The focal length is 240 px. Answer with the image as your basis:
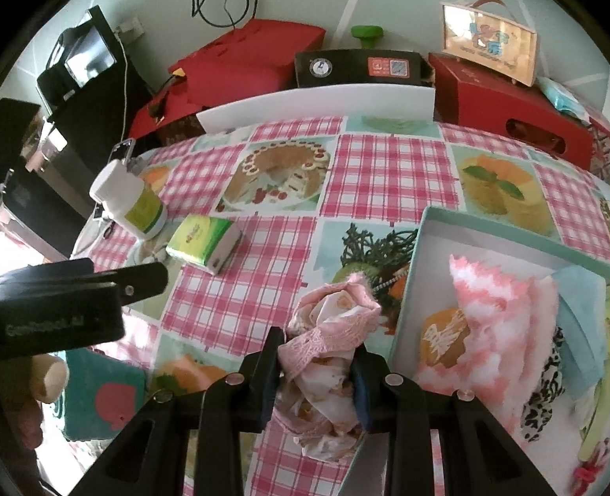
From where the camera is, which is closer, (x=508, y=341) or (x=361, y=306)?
(x=508, y=341)

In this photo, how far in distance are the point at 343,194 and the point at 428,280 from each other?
0.11 m

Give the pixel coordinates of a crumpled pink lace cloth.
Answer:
(330, 327)

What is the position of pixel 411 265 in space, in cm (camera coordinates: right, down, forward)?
(6.1, 0.9, 12.9)

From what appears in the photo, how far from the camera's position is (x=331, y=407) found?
0.265 ft

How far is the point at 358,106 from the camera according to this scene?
306mm

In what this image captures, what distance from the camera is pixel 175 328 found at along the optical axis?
7.16 inches

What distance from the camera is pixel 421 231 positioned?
0.14 m

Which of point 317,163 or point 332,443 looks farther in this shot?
point 317,163

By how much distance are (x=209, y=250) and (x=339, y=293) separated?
0.12 meters

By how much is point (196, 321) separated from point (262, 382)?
0.13 metres

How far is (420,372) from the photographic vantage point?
3.91 inches

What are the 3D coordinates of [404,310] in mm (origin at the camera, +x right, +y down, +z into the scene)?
(53, 33, 119)

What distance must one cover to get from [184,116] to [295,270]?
0.44m

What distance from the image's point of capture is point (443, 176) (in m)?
0.20

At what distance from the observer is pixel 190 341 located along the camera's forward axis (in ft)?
0.56

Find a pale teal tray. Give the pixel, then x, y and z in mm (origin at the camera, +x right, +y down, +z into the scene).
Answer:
(504, 229), at (143, -18, 131)

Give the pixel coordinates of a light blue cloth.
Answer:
(582,319)

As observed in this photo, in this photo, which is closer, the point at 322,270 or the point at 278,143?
the point at 322,270

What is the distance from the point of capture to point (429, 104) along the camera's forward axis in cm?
26.6
